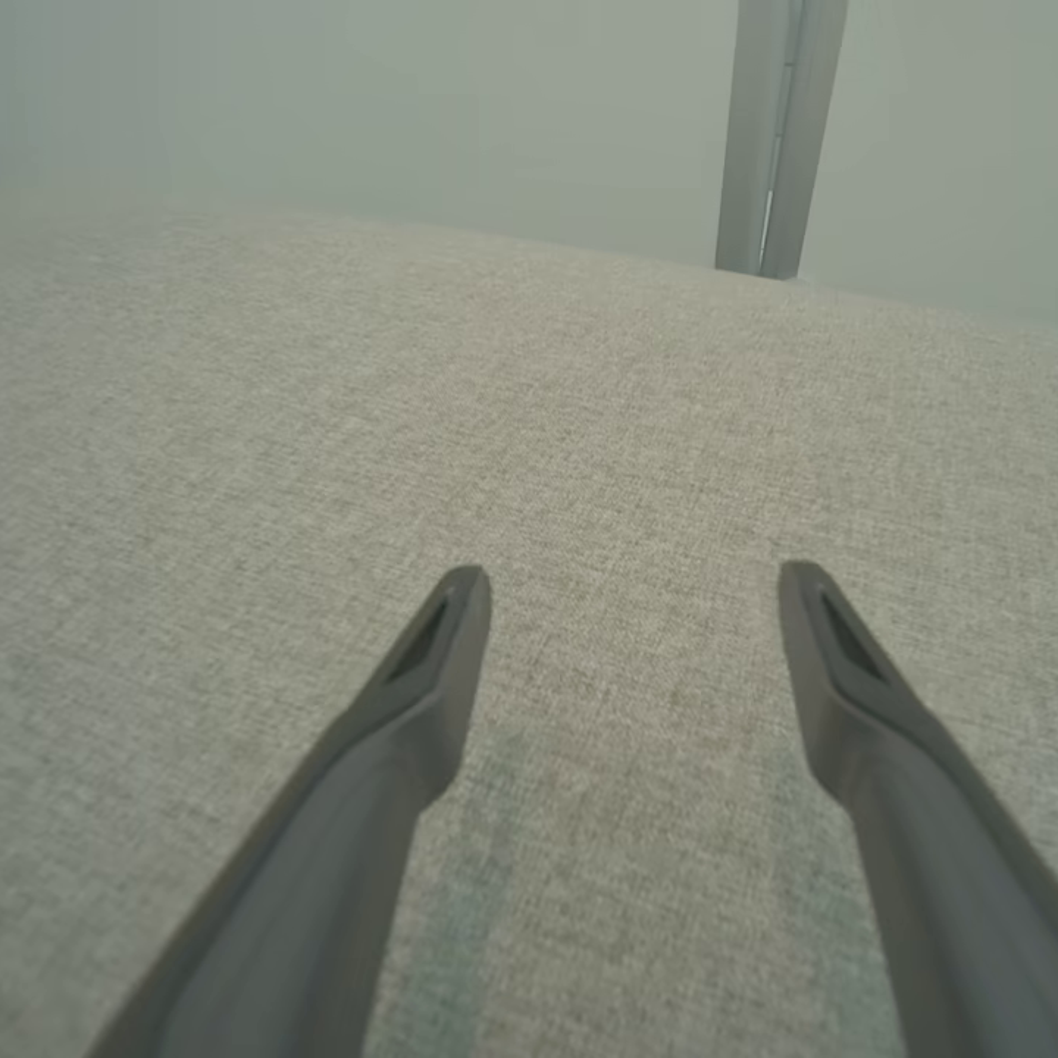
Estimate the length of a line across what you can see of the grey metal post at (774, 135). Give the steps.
Real size ≈ 6.6 cm
Edges: (727, 131), (824, 140)
Size in the image = √((824 - 727)² + (140 - 131)²) = 97 px
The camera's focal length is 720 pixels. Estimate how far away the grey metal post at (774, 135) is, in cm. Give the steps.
Distance = focal length · real size / size in the image = 720 · 6.6 / 97 = 49.0 cm
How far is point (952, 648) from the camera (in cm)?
14.2
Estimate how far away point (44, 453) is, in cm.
18.5
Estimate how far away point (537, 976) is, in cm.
10.0
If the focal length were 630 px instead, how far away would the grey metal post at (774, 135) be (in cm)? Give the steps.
Distance = focal length · real size / size in the image = 630 · 6.6 / 97 = 42.9 cm
